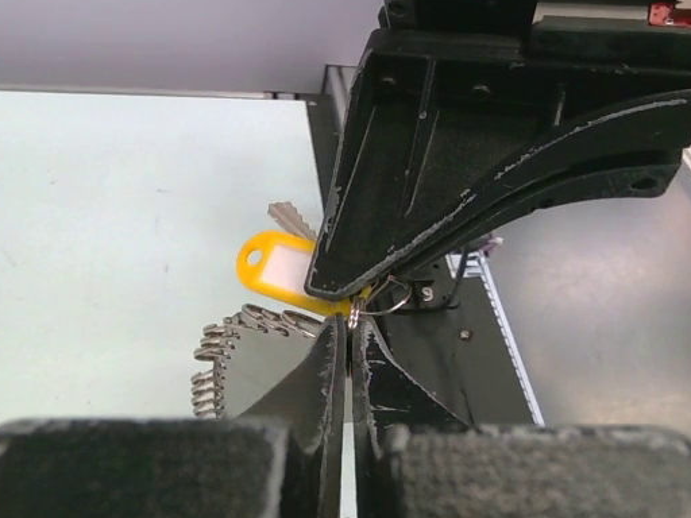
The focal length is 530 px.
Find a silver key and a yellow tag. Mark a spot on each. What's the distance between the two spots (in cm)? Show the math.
Silver key: pixel (285, 213), depth: about 17.8 cm
Yellow tag: pixel (273, 262), depth: about 17.3 cm
Difference in the image plane: about 1.7 cm
Depth difference = 17.8 - 17.3 = 0.5 cm
Straight-line distance = sqrt(difference in the image plane^2 + depth difference^2) = sqrt(1.7^2 + 0.5^2) = 1.8 cm
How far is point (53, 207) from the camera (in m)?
0.532
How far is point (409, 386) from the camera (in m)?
0.097
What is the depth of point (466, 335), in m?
0.518
